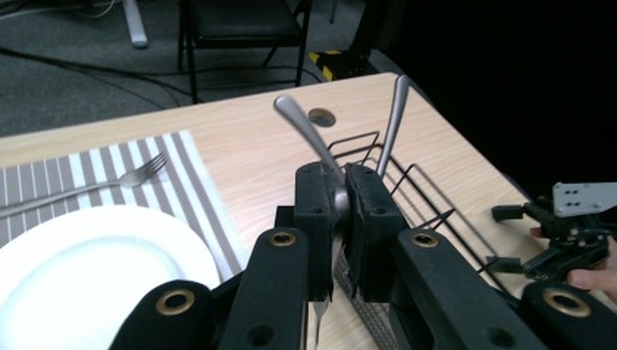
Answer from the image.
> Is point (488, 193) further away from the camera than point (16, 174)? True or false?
true
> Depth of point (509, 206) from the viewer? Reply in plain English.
It's roughly 18.4 inches from the lens.
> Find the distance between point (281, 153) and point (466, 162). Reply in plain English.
My estimate is 13.0 inches.
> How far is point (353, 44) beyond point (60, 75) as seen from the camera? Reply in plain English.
Roughly 14.1 inches.
